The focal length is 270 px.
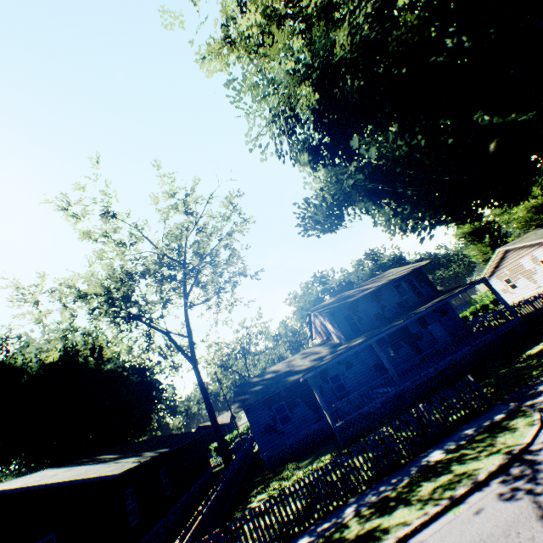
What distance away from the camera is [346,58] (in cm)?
1577

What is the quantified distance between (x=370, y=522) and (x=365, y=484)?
2.36 m

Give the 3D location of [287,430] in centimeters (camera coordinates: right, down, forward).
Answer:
(119, 1207, 2059)

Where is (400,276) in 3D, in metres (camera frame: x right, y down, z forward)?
(11.68, 0.42, 24.50)

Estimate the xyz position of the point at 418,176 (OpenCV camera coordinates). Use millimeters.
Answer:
(8196, -5315, 15117)

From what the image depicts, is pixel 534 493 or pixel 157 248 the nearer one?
pixel 534 493

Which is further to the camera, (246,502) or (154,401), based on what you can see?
(154,401)

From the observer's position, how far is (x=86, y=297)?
87.0 ft

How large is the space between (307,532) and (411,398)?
36.4 feet

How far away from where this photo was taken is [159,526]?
16250 millimetres

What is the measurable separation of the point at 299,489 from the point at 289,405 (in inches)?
471

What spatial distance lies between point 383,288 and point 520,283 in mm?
19228

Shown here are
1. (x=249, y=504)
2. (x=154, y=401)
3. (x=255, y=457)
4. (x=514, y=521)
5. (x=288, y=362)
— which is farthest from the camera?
(x=154, y=401)

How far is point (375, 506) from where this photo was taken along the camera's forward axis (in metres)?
8.11

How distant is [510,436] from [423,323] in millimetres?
17196

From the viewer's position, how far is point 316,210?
24938mm

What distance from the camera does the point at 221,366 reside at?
5691 centimetres

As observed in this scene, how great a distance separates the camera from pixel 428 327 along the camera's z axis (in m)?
23.8

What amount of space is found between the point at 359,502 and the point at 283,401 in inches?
513

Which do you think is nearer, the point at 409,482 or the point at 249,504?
the point at 409,482

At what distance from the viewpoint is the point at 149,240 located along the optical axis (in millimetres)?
27047

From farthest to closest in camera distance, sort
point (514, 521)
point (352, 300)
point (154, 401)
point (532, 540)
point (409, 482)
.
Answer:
point (154, 401), point (352, 300), point (409, 482), point (514, 521), point (532, 540)

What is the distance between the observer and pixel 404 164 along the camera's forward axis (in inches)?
606
